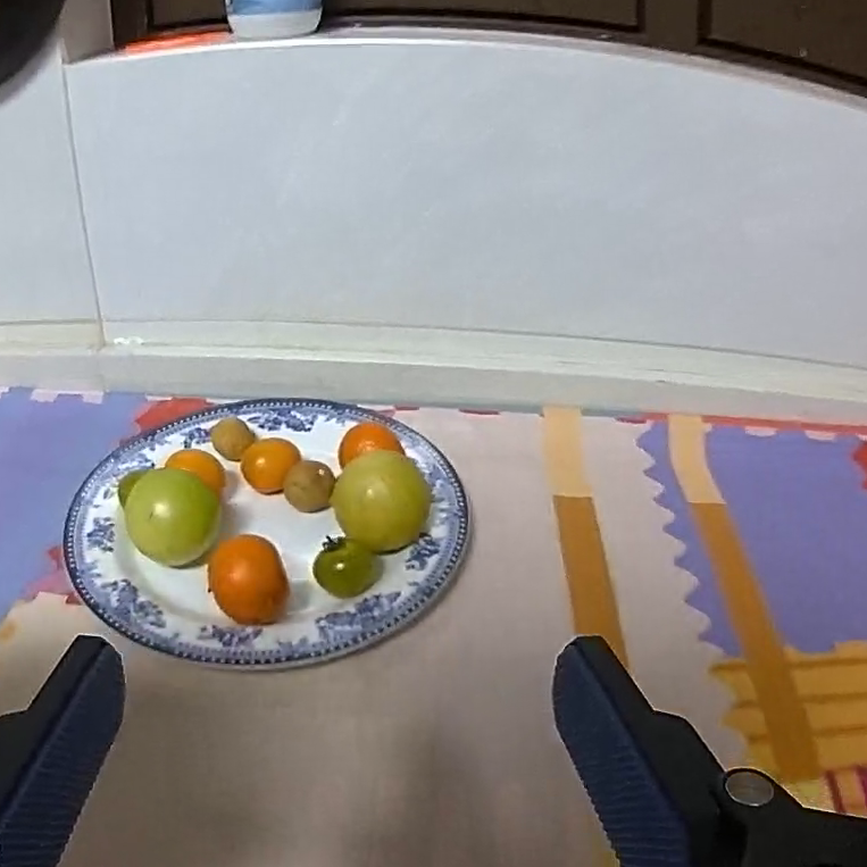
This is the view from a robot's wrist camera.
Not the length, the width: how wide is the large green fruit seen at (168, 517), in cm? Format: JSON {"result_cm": 4.8}
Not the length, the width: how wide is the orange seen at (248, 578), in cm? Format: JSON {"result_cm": 3.5}
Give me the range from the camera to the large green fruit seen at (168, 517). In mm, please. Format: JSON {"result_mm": 335}
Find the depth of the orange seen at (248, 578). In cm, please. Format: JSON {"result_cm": 30.5}
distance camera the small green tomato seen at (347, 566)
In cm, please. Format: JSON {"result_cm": 33.0}
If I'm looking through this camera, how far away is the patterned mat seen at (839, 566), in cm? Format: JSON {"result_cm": 33.2}
